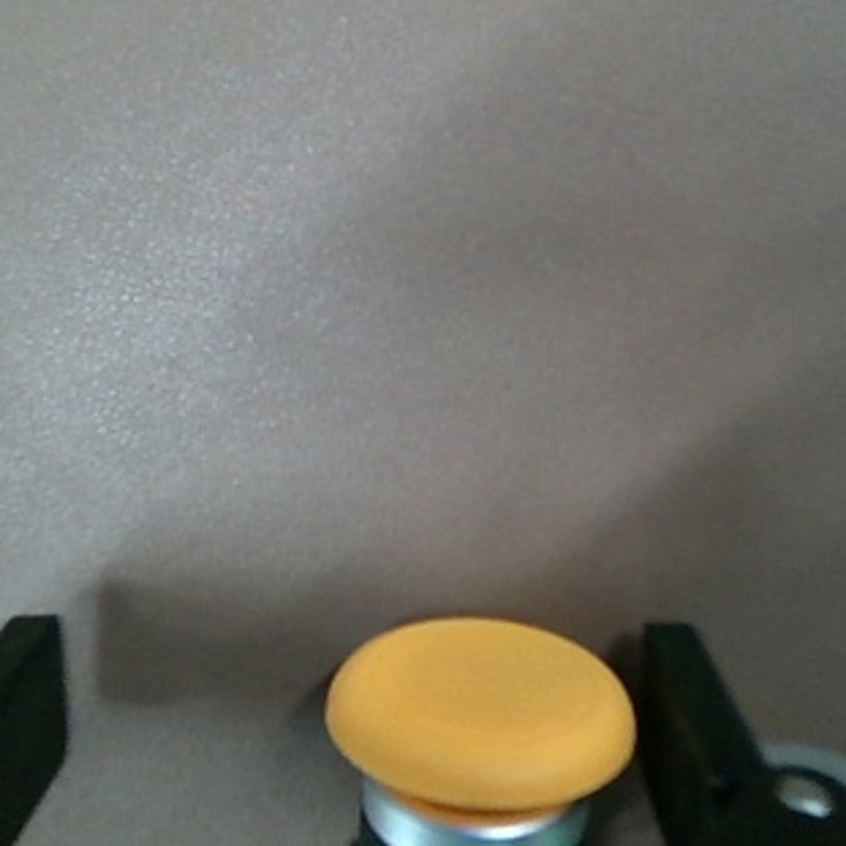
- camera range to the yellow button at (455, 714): 12.7 cm.
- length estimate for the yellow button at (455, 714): 3.7 cm.
